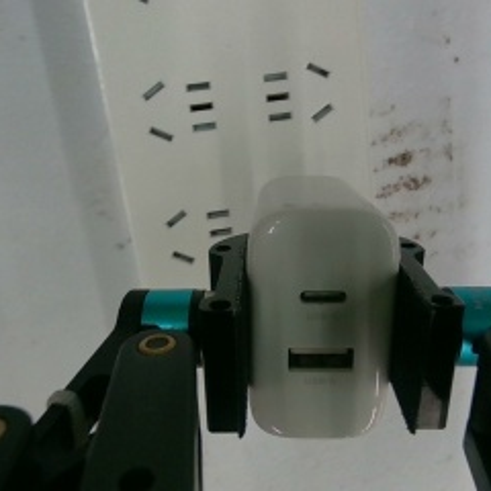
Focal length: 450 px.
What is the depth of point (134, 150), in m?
0.14
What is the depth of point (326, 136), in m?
0.15
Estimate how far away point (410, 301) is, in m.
0.09
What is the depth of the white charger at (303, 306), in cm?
9.3
